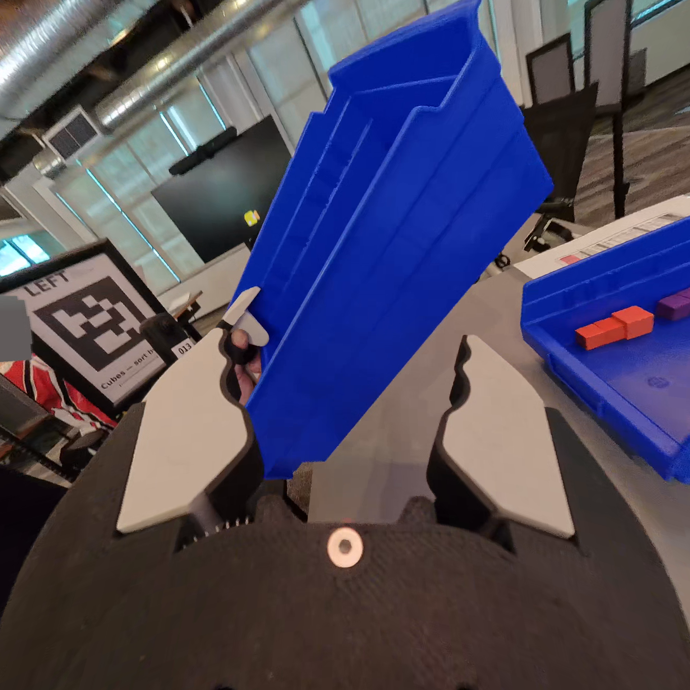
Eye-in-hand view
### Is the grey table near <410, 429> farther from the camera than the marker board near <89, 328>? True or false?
false

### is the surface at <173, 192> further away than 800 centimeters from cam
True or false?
false

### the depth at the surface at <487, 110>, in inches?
5.1 inches

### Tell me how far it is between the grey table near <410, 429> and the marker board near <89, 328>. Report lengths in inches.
26.3 inches

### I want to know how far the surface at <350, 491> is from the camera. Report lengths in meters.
0.353 meters

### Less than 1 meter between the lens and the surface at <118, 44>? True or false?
false

